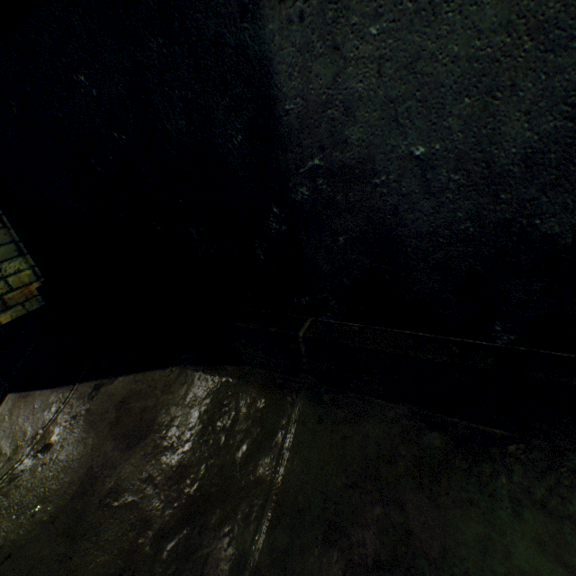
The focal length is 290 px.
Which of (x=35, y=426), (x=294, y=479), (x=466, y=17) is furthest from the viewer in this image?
(x=35, y=426)

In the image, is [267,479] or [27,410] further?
[27,410]

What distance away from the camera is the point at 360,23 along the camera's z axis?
634 millimetres

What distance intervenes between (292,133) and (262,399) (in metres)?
0.94

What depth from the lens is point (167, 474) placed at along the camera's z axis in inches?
43.5

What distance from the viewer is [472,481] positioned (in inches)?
31.2

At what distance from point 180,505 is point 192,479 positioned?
3.2 inches

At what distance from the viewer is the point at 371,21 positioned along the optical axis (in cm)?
62

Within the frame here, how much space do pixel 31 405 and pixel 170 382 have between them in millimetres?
922

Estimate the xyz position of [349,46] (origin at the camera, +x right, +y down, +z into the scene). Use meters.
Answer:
(0.14, -0.56, 0.66)

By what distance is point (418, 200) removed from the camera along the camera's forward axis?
76 centimetres

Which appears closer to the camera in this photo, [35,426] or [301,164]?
[301,164]

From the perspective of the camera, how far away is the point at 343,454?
0.94 metres

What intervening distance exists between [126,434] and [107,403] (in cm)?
23

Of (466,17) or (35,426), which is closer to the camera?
(466,17)

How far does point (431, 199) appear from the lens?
0.74 m

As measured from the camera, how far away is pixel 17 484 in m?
1.28

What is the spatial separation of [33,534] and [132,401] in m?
0.53

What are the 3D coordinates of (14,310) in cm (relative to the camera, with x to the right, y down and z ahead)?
(-179, 15, 189)

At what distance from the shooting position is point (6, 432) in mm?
1516

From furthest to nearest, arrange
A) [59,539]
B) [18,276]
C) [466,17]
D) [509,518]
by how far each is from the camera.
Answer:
[18,276]
[59,539]
[509,518]
[466,17]

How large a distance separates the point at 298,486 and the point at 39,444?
133cm

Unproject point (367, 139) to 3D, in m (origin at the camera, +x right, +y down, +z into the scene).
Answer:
(0.20, -0.38, 0.74)
